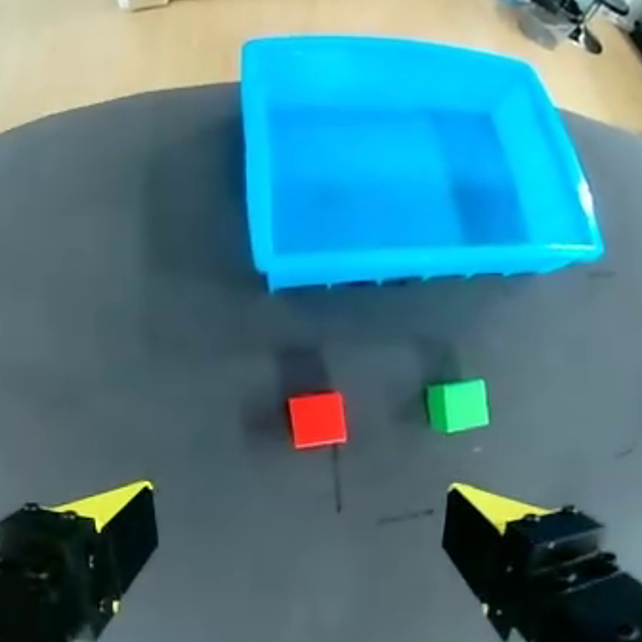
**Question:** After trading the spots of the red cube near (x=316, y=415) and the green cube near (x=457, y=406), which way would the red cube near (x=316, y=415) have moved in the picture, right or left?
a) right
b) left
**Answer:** a)

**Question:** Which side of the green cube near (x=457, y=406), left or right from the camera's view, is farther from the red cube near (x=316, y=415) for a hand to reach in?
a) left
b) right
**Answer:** b)

